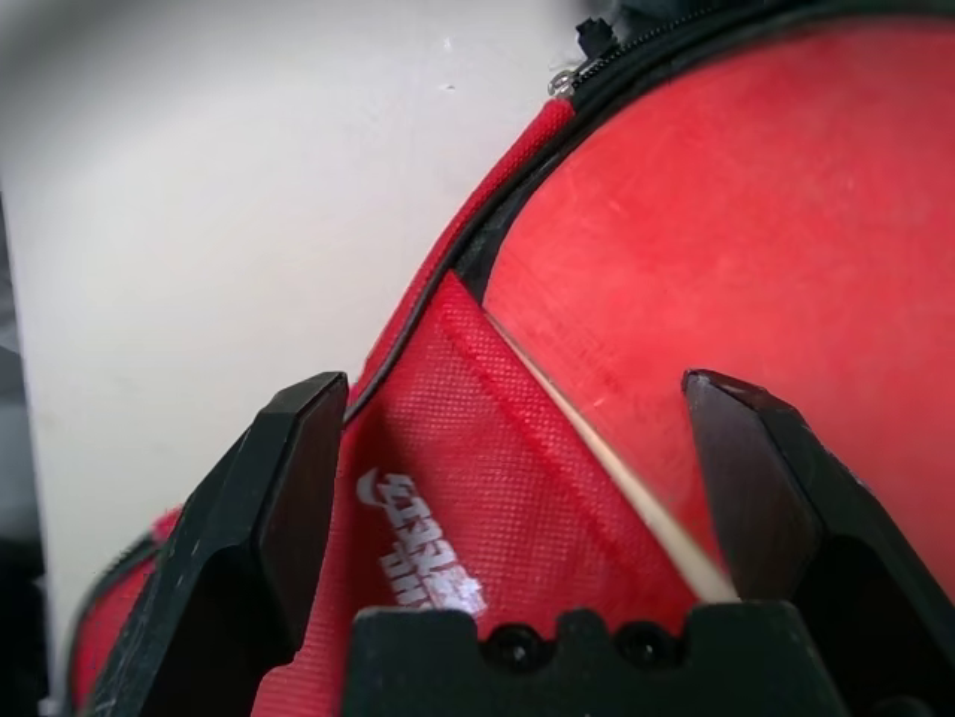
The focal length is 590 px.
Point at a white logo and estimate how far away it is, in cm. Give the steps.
Location: (426, 574)
Endpoints: (383, 569), (440, 531)
Size in the image = sqrt((440 - 383)**2 + (569 - 531)**2) = 69 px
Actual size ~ 1.6 cm
Distance = focal length * actual size / size in the image = 590 * 1.6 / 69 = 13.7 cm
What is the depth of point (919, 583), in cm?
6.9
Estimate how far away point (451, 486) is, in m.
0.131
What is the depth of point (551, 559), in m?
0.122
